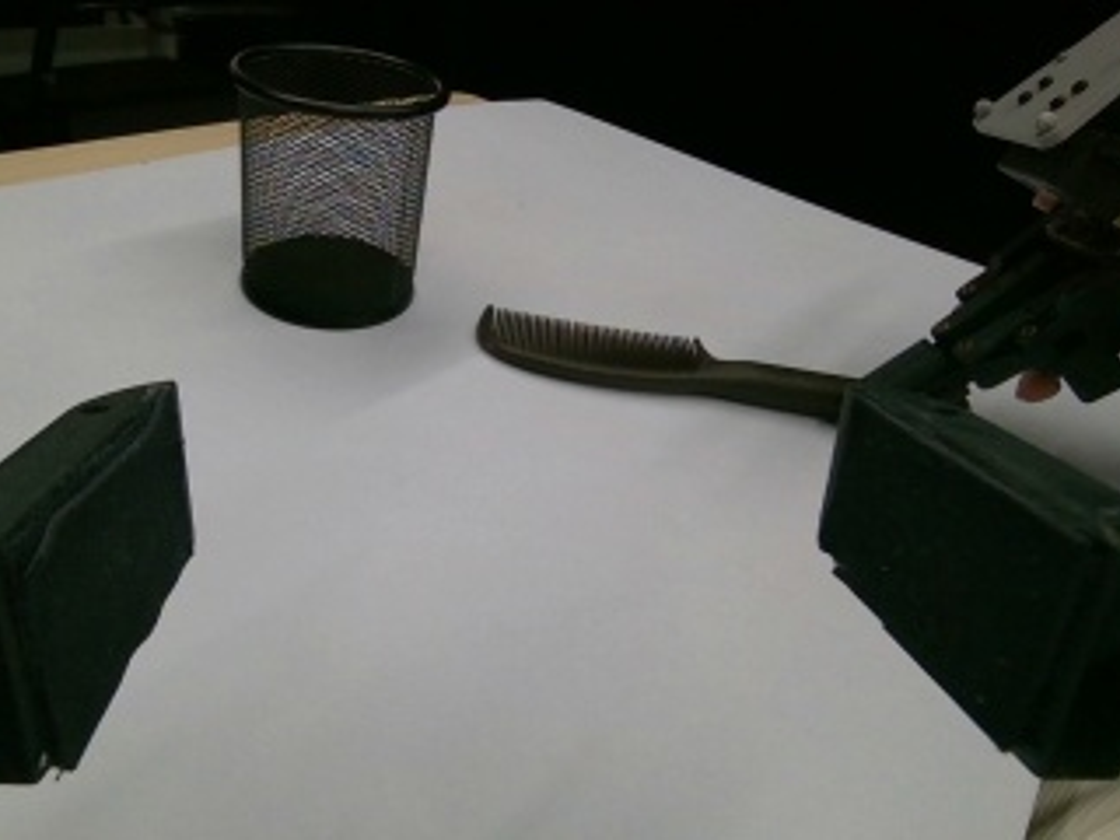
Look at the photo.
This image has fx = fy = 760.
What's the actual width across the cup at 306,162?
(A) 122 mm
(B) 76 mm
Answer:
(B)
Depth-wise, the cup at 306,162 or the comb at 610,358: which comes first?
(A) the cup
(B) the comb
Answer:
(A)
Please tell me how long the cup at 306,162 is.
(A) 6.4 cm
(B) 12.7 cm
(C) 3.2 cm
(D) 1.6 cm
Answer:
(B)
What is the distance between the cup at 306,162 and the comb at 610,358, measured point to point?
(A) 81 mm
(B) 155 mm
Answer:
(B)
